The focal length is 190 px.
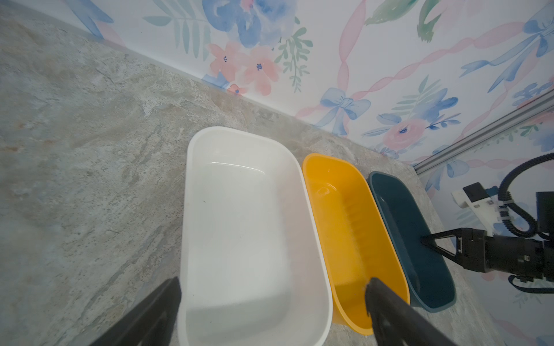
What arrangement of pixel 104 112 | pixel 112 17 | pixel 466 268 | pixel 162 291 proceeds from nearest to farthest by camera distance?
pixel 162 291 → pixel 104 112 → pixel 112 17 → pixel 466 268

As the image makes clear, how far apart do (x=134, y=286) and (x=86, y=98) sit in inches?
9.09

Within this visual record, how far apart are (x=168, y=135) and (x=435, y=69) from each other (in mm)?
580

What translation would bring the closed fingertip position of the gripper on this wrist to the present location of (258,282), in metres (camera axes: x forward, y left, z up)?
(0.157, 0.017, -0.076)

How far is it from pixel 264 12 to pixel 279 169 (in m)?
0.25

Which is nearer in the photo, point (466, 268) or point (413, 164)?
point (466, 268)

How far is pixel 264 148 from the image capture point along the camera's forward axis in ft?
0.98

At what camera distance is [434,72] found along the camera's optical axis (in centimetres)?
45.2

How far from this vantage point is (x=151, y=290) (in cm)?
19.8

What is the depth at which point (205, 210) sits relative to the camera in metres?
0.26

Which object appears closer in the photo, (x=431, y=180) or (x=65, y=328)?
(x=65, y=328)

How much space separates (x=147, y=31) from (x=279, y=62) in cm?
23.4

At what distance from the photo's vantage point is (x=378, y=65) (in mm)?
423

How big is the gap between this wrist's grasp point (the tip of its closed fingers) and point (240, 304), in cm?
16.6

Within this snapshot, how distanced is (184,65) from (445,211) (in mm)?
913

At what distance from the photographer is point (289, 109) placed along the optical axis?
488 millimetres

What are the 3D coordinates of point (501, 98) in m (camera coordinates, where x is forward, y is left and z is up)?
(0.534, -0.632, 0.205)

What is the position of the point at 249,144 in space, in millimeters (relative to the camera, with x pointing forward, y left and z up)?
(287, 35, 46)

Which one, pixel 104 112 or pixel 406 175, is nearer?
pixel 104 112

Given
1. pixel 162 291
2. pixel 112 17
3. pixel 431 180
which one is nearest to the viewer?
pixel 162 291

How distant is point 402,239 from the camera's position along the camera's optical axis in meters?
0.45

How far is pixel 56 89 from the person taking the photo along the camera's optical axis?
0.783 feet

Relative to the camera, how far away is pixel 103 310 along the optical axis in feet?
0.57

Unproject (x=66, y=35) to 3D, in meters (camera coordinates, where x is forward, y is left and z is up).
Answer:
(0.278, 0.296, 0.192)

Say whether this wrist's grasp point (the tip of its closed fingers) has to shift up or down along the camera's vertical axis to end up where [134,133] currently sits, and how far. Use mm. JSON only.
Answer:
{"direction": "up", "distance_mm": 108}

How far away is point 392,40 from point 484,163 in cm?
56.0

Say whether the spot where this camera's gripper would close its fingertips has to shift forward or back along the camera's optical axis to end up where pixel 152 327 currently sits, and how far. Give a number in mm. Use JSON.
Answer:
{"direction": "back", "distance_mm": 21}
